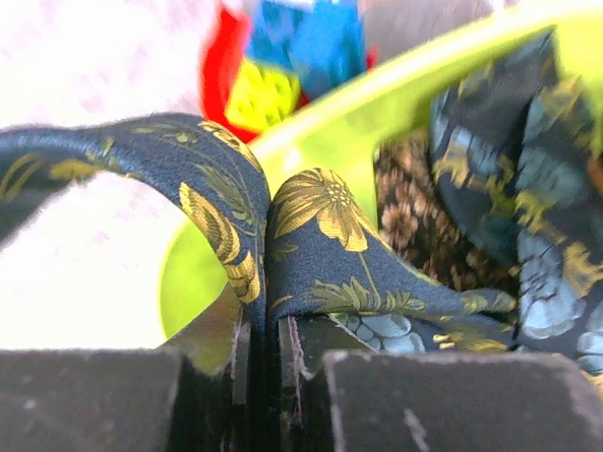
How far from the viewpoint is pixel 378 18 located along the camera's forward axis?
0.872 feet

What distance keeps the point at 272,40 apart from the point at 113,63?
131 mm

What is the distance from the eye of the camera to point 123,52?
281 millimetres

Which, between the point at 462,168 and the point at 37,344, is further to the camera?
the point at 37,344

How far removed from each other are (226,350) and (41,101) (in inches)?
11.39

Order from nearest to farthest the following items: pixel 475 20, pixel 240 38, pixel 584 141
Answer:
1. pixel 584 141
2. pixel 240 38
3. pixel 475 20

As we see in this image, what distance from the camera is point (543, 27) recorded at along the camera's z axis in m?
0.195

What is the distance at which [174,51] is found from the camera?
0.911ft

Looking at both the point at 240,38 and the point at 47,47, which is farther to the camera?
the point at 47,47

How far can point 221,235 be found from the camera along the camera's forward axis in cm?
8.9

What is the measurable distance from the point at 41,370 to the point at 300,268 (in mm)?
77

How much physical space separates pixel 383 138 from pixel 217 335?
192mm

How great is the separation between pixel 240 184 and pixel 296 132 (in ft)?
0.316

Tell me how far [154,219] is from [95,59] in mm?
115

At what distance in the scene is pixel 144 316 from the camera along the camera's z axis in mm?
290

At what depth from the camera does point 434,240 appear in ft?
0.863

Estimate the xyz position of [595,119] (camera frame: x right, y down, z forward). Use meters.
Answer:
(0.140, -0.051, 0.218)

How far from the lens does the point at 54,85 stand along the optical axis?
0.286m

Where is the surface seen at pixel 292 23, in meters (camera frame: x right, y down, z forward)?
(-0.005, -0.097, 0.209)

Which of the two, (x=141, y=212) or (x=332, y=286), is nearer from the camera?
(x=332, y=286)

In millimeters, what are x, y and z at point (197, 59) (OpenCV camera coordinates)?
(-67, -107, 277)

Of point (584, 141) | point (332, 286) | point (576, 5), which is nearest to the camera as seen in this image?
point (332, 286)

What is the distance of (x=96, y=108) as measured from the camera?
0.284 m
